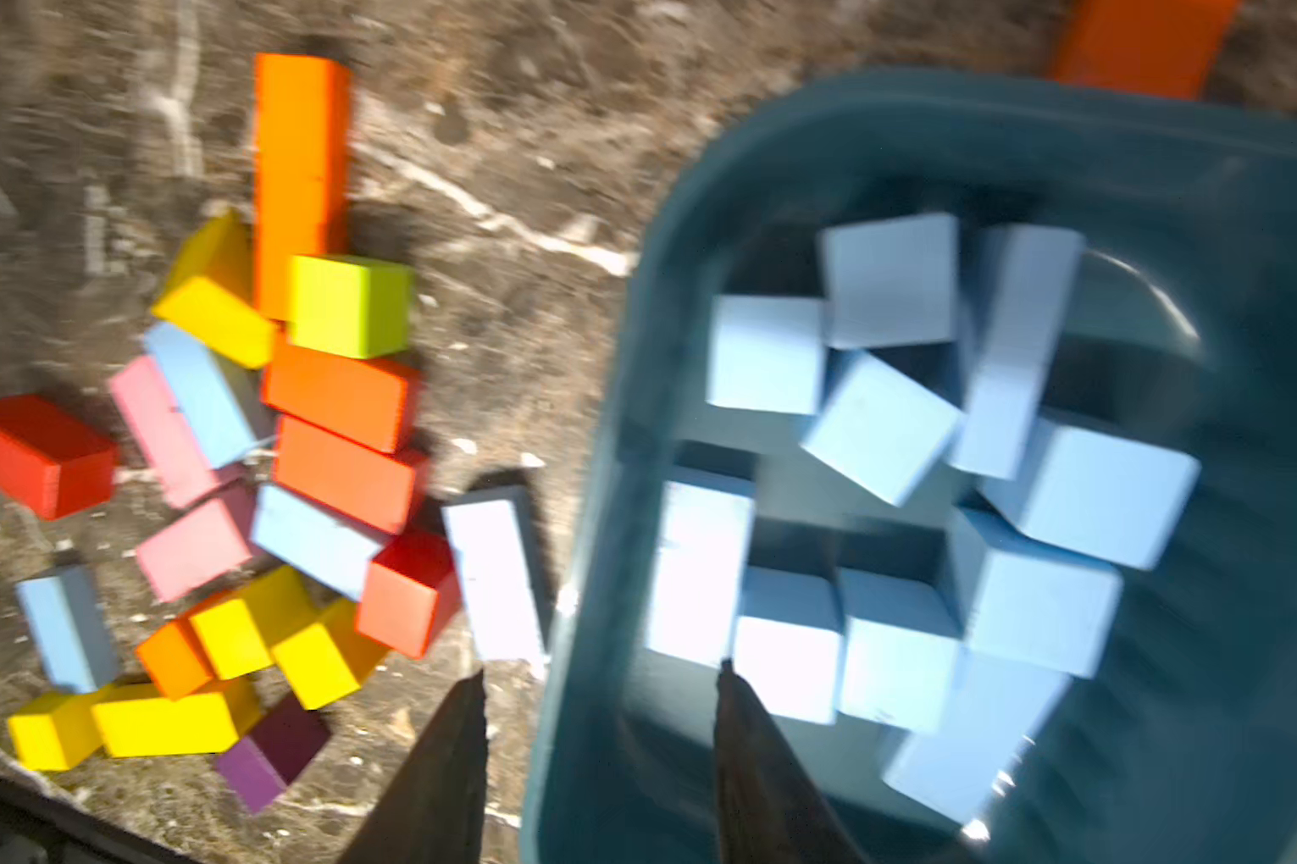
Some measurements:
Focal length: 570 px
From one end to the other, the blue block at (x=58, y=596) is roughly 2.4 inches.
In camera coordinates, the blue block at (x=58, y=596) has a depth of 11.2 inches.
Side to side, the width of the glittery purple bar at (x=268, y=759) is about 1.1 inches.
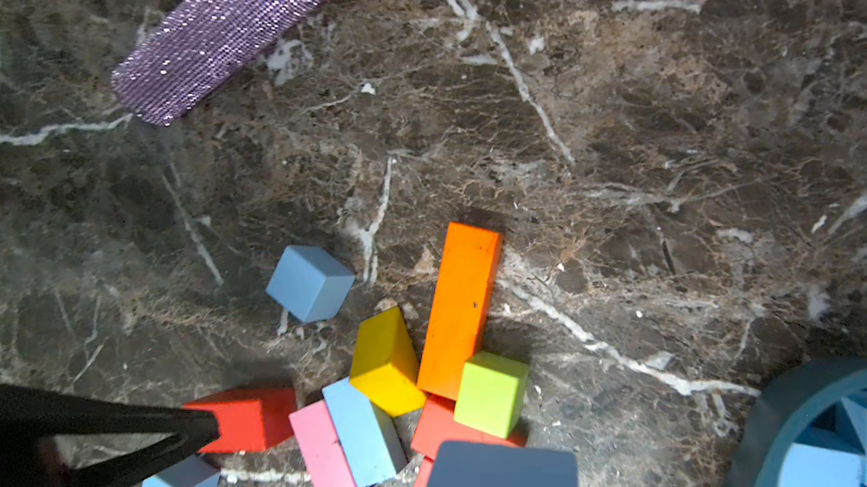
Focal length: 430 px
From one end to the other, the orange block at (x=473, y=246) is roughly 3.4 inches.
In camera coordinates, the red-orange block at (x=254, y=412) has a depth of 10.0 inches.
Side to side, the width of the orange block at (x=473, y=246) is about 1.2 inches.
